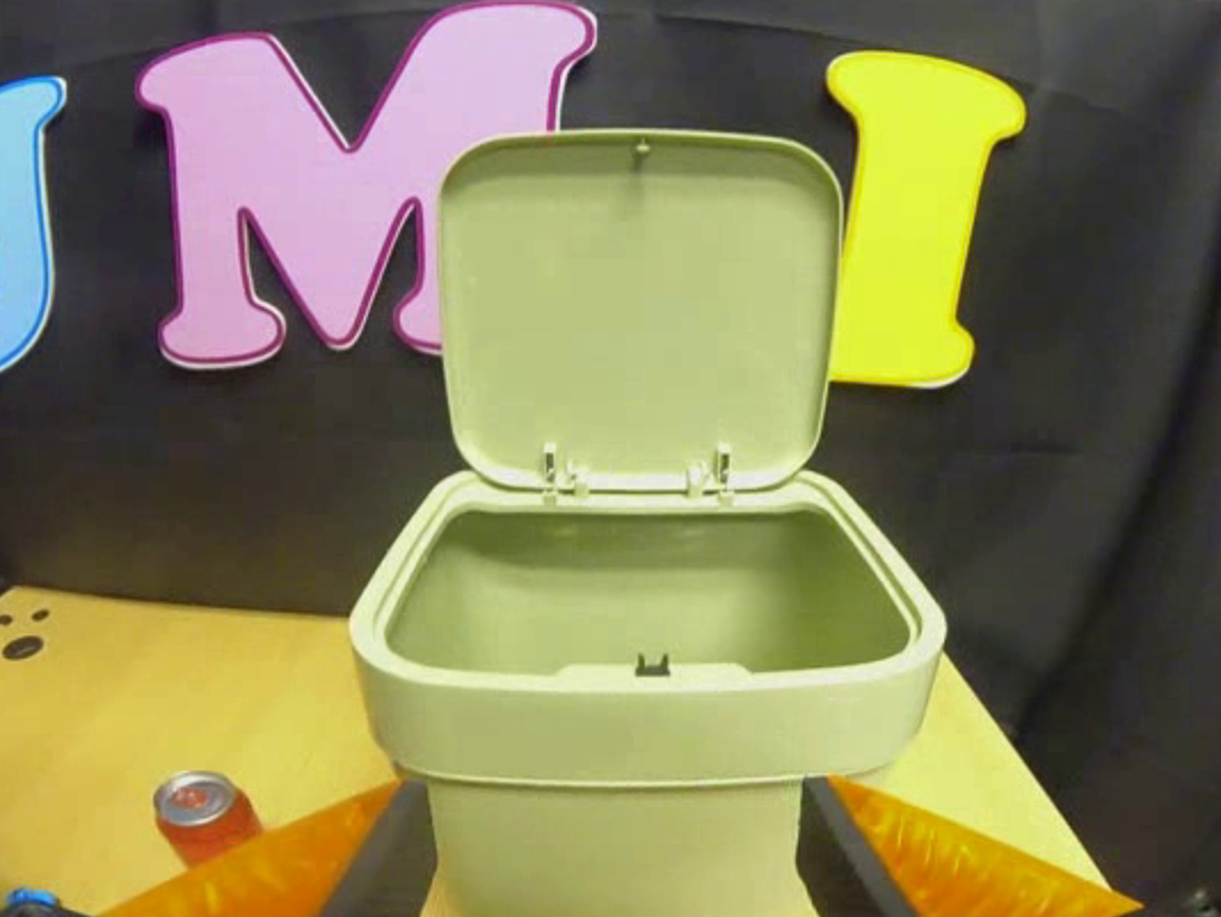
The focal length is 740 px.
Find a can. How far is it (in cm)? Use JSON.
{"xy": [206, 817], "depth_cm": 31.8}
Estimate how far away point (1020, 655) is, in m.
0.71
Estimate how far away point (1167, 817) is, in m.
0.51
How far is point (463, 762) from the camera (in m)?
0.20
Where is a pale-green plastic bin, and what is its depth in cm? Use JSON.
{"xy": [634, 547], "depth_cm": 39.9}
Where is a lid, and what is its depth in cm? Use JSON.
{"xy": [634, 238], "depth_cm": 32.3}
